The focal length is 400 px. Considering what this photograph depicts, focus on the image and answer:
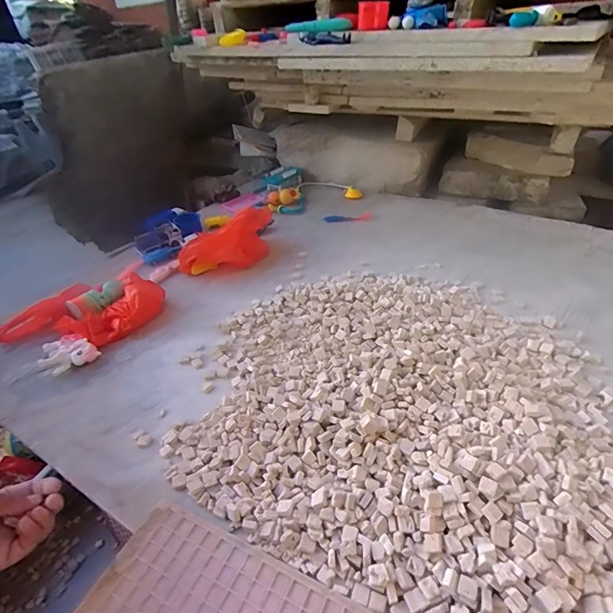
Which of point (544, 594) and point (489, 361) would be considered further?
point (489, 361)

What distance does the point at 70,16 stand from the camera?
1.251 meters

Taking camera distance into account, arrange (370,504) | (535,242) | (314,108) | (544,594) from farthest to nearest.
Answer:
(314,108), (535,242), (370,504), (544,594)

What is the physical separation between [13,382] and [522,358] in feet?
2.518

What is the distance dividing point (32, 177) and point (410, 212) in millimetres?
1634

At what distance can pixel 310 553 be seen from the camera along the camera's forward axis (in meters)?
0.400

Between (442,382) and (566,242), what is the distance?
55.7 cm

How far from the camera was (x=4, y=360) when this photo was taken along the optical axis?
2.176 feet

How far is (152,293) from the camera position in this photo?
0.741 meters

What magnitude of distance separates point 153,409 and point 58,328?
0.250 meters

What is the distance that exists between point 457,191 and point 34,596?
54.29 inches

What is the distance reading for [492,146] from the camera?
1141mm

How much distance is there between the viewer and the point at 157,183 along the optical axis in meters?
1.451

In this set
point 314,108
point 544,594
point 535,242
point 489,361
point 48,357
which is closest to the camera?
point 544,594

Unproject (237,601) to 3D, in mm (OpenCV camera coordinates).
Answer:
(-65, 276, 374)

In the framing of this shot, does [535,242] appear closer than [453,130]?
Yes

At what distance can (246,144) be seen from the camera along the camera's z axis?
116.8 cm

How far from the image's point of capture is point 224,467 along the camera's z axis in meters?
0.479

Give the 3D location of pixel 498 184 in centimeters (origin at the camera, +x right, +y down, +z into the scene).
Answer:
(51.5, -32.6, 107.2)

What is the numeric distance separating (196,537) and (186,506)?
39 mm

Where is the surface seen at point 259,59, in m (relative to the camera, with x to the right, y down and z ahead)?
(-0.105, -0.551, 0.894)

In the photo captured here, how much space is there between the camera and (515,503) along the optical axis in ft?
1.287
